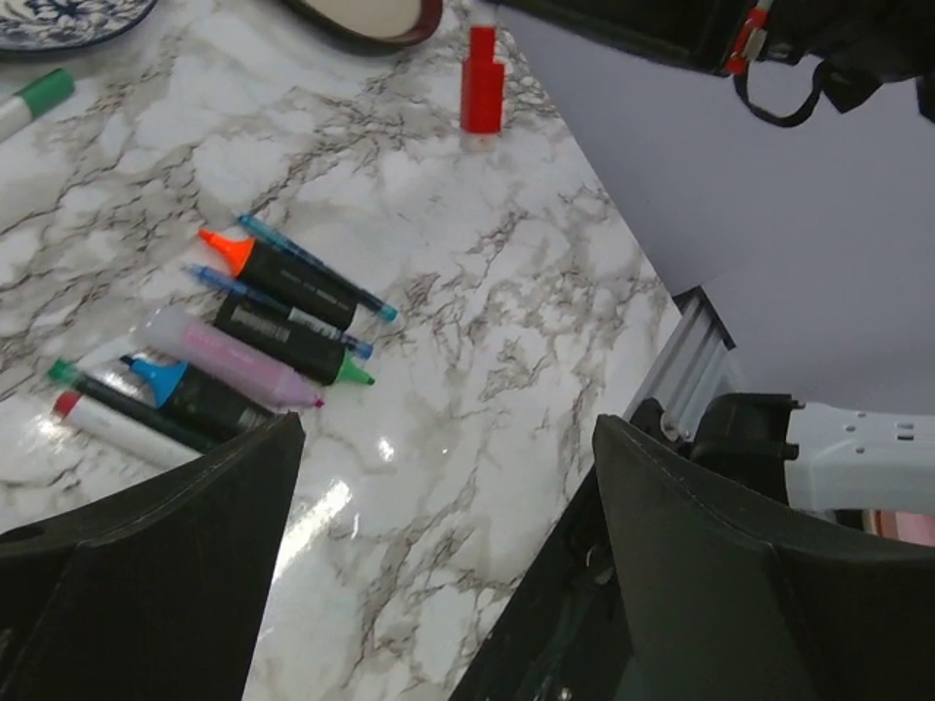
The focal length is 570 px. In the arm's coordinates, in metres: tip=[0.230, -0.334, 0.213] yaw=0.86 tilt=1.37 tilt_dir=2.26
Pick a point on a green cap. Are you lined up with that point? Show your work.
Green cap: at (53, 88)
Spot straight below the gripper: (215, 520)
Offset right in the picture ≈ -0.121 m
Offset up in the picture ≈ 0.199 m
Picture right, in the arm's axes = (cos(yaw), sin(yaw)) = (cos(0.86), sin(0.86)) = (0.652, 0.758)
Picture up, in the arm's axes = (-sin(yaw), cos(yaw)) = (-0.758, 0.652)
Move = offset right × picture right + offset up × picture up = -0.121 × (0.652, 0.758) + 0.199 × (-0.758, 0.652) = (-0.230, 0.038) m
Target = tip + move = (0.230, -0.334) + (-0.230, 0.038) = (0.000, -0.296) m
Distance to move = √((-0.230)² + 0.038²) = 0.233 m
Lined up (within 0.02 m)? 0.233 ≥ 0.02, so no
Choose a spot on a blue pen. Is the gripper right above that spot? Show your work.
Blue pen: at (254, 227)
Spot straight below the gripper: (215, 520)
Offset right in the picture ≈ -0.011 m (as if seen from straight overhead; perspective puts the point's pixel right of the landing spot)
Offset up in the picture ≈ 0.169 m
Picture right, in the arm's axes = (cos(yaw), sin(yaw)) = (cos(0.86), sin(0.86)) = (0.652, 0.758)
Picture up, in the arm's axes = (-sin(yaw), cos(yaw)) = (-0.758, 0.652)
Move = offset right × picture right + offset up × picture up = -0.011 × (0.652, 0.758) + 0.169 × (-0.758, 0.652) = (-0.135, 0.102) m
Target = tip + move = (0.230, -0.334) + (-0.135, 0.102) = (0.095, -0.232) m
Distance to move = √((-0.135)² + 0.102²) = 0.169 m
Lined up (within 0.02 m)? 0.169 ≥ 0.02, so no
